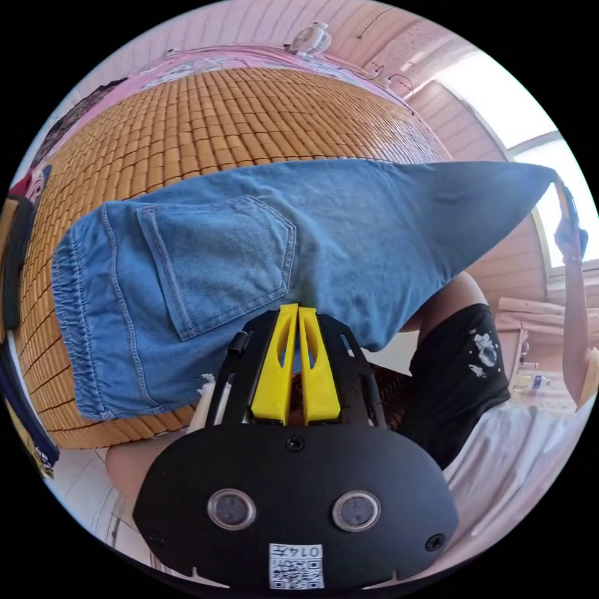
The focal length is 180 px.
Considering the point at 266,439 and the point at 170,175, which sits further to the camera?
the point at 170,175

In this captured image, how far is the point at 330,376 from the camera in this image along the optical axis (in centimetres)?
7.4

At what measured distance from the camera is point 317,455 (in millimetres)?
42

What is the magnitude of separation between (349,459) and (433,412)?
308mm

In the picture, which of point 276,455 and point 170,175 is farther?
point 170,175

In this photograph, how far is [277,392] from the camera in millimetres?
67

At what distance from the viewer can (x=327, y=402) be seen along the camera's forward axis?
2.51 inches

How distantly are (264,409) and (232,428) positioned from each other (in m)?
0.015

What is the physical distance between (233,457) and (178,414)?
19.4 centimetres

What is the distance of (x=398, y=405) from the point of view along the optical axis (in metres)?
0.317

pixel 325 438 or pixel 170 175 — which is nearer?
pixel 325 438

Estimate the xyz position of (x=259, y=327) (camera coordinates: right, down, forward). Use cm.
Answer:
(-2.4, 1.3, 9.9)

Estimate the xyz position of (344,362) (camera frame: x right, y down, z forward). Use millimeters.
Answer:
(21, 27, 81)

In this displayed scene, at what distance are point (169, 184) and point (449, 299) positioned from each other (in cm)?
58.9

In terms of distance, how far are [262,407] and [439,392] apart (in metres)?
0.339

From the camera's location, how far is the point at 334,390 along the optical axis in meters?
0.068

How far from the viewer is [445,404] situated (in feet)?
0.695

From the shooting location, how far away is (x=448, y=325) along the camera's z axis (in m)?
0.308

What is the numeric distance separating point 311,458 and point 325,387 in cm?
3.1

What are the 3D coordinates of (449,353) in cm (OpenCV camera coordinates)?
(29.7, 9.5, 26.9)

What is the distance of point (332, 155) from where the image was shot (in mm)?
252
